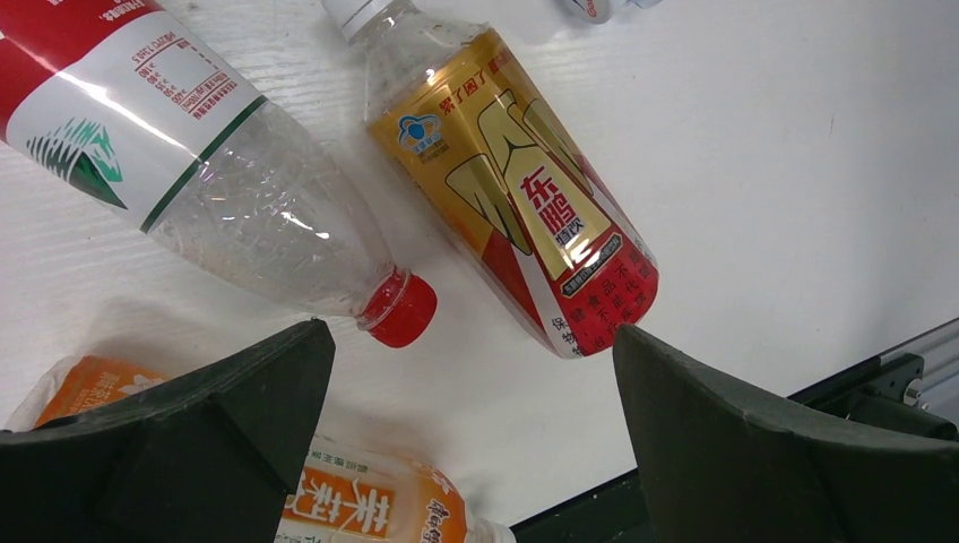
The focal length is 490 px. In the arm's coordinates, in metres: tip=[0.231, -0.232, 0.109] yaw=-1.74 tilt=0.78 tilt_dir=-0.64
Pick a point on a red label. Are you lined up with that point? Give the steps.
Red label: at (51, 28)
Spot straight below the gripper: (415, 288)
Offset right in the picture ≈ -0.101 m
Offset up in the picture ≈ 0.084 m
Picture right, in the arm's axes = (cos(yaw), sin(yaw)) = (cos(-1.74), sin(-1.74)) = (-0.168, -0.986)
Picture up, in the arm's axes = (-sin(yaw), cos(yaw)) = (0.986, -0.168)
Move = offset right * picture right + offset up * picture up = -0.101 * (-0.168, -0.986) + 0.084 * (0.986, -0.168) = (0.100, 0.085) m
Goal = tip + move = (0.231, -0.232) + (0.100, 0.085) = (0.331, -0.147) m
Distance to move = sqrt(0.100^2 + 0.085^2) = 0.131 m
Lined up (within 0.02 m)? 0.131 >= 0.02, so no
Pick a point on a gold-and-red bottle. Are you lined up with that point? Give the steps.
Gold-and-red bottle: at (464, 123)
Spot straight below the gripper: (415, 288)
Offset right in the picture ≈ 0.013 m
Offset up in the picture ≈ 0.064 m
Picture right, in the arm's axes = (cos(yaw), sin(yaw)) = (cos(-1.74), sin(-1.74)) = (-0.168, -0.986)
Picture up, in the arm's axes = (-sin(yaw), cos(yaw)) = (0.986, -0.168)
Move = offset right * picture right + offset up * picture up = 0.013 * (-0.168, -0.986) + 0.064 * (0.986, -0.168) = (0.061, -0.024) m
Goal = tip + move = (0.231, -0.232) + (0.061, -0.024) = (0.292, -0.256) m
Distance to move = sqrt(0.061^2 + (-0.024)^2) = 0.066 m
Lined up (within 0.02 m)? 0.066 >= 0.02, so no
